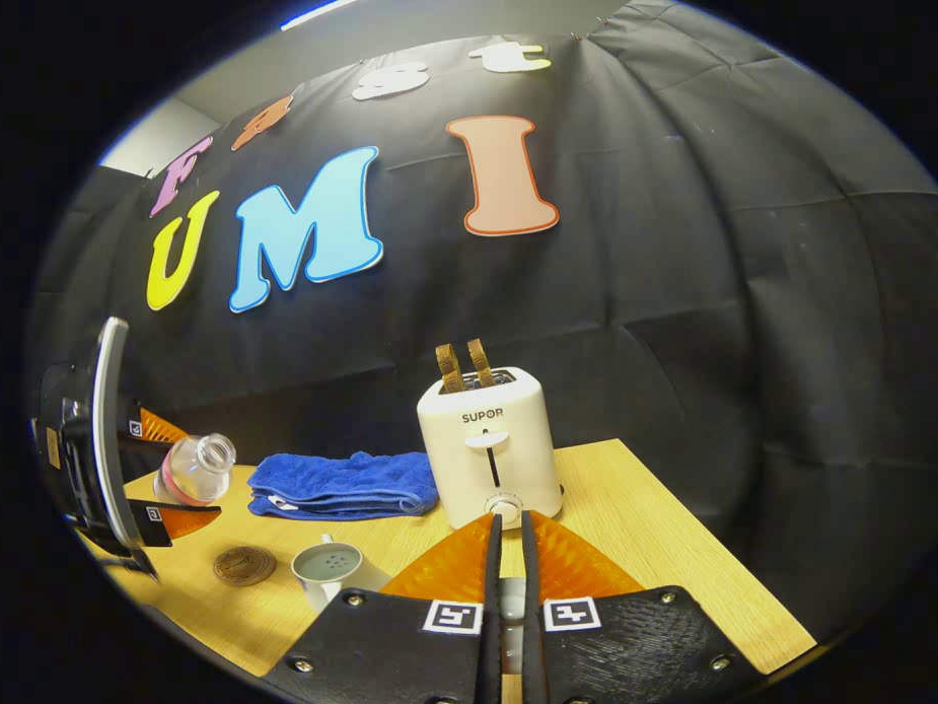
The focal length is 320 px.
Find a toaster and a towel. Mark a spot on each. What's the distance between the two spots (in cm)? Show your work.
Toaster: pixel (486, 427), depth: about 27.9 cm
Towel: pixel (309, 488), depth: about 38.1 cm
Difference in the image plane: about 30.1 cm
Depth difference = 38.1 - 27.9 = 10.2 cm
Total distance = sqrt(difference in the image plane^2 + depth difference^2) = sqrt(30.1^2 + 10.2^2) = 31.8 cm
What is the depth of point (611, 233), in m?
0.494
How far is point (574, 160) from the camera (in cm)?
48.2
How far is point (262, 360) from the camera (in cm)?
47.9
